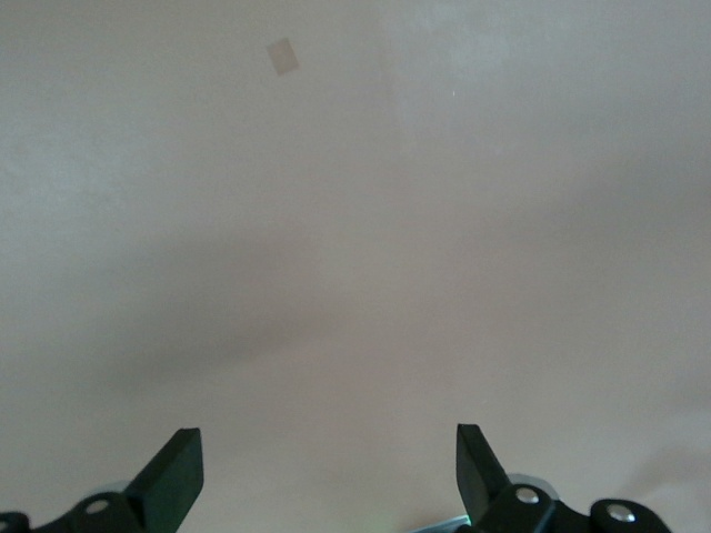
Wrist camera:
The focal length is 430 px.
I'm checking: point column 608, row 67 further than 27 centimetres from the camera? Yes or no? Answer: Yes
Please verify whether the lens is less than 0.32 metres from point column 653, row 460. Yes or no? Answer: No
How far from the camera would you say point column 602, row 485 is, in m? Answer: 0.618 metres
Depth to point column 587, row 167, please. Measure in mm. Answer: 474 millimetres
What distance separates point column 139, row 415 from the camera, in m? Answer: 0.516 metres
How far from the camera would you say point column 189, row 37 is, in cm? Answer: 40.2 centimetres
